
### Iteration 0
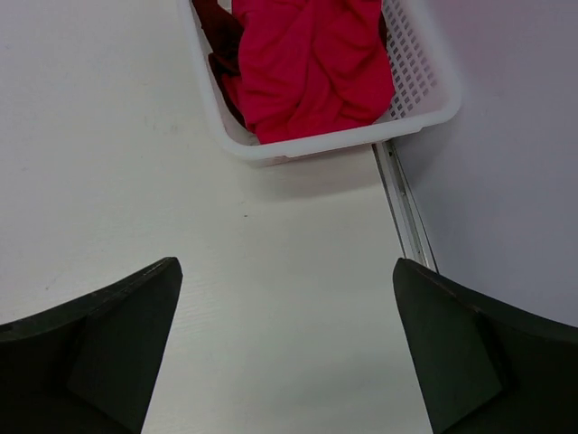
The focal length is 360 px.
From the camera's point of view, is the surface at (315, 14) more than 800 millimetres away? No.
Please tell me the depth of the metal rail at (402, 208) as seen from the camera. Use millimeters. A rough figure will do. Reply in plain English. Its depth is about 433 millimetres.

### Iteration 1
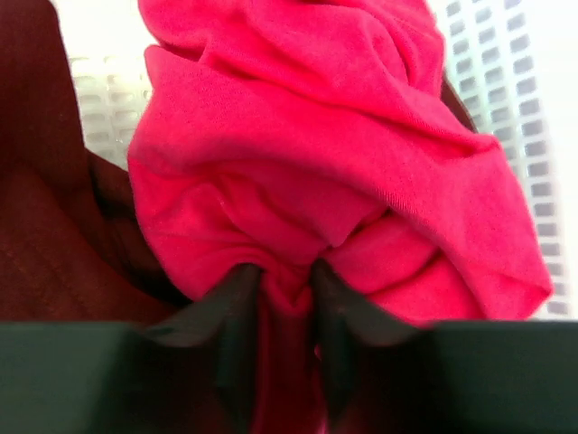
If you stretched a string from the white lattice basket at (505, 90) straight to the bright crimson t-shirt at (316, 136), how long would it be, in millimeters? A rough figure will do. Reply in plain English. ~134 millimetres

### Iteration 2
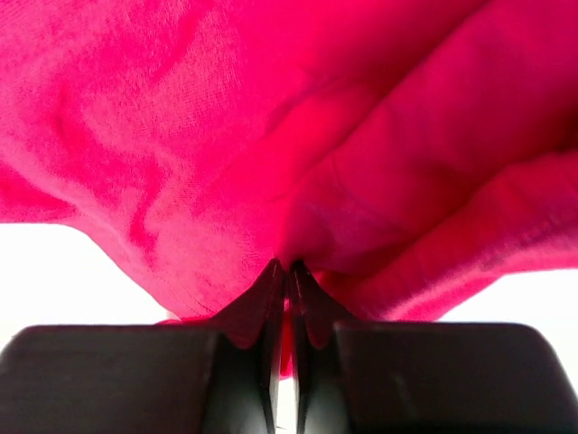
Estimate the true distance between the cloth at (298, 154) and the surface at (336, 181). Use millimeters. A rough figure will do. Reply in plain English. About 14 millimetres, straight-line.
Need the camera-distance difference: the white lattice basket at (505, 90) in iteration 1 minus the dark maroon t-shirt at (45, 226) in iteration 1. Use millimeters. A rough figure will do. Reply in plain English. 71 millimetres more distance.
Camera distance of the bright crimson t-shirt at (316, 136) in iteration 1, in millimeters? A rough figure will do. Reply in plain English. Maybe 107 millimetres.

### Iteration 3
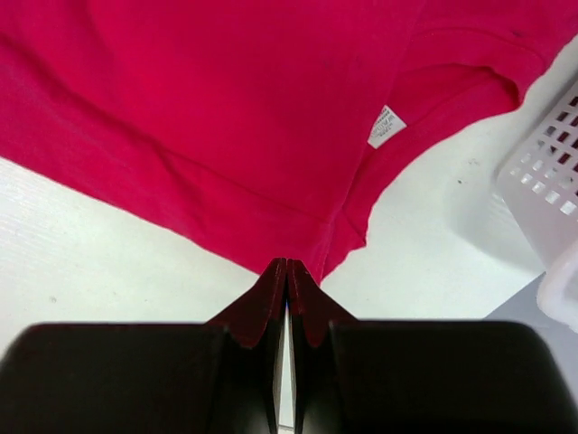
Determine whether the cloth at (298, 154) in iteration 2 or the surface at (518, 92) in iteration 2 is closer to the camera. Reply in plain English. The surface at (518, 92) in iteration 2 is closer to the camera.
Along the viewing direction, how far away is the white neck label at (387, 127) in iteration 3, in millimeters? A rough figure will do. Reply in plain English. The white neck label at (387, 127) in iteration 3 sits about 222 millimetres away.
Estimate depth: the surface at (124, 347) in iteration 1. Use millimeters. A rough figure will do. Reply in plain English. It's about 36 millimetres away.
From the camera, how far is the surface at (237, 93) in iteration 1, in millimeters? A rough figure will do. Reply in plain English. 107 millimetres.
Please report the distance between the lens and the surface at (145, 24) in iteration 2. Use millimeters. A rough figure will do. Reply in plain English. Depth: 81 millimetres.
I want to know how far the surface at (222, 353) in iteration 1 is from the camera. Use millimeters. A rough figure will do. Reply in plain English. The depth is 67 millimetres.
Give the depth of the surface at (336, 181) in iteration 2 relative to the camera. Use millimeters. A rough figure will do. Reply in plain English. The camera is 103 millimetres from the surface at (336, 181) in iteration 2.
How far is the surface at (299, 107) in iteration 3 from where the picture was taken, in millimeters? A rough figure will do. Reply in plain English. The surface at (299, 107) in iteration 3 sits about 204 millimetres away.
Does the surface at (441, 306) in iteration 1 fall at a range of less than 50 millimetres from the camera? No.
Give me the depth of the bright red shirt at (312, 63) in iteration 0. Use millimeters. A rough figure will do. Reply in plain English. Its depth is about 399 millimetres.
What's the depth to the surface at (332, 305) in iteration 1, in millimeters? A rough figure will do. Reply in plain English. Approximately 91 millimetres.
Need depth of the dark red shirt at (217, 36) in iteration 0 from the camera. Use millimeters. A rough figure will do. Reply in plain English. Depth: 385 millimetres.
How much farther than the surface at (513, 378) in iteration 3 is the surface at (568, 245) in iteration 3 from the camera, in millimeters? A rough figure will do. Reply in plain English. It's 149 millimetres farther away.
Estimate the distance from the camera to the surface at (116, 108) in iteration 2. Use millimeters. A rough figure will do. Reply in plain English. Maybe 100 millimetres.
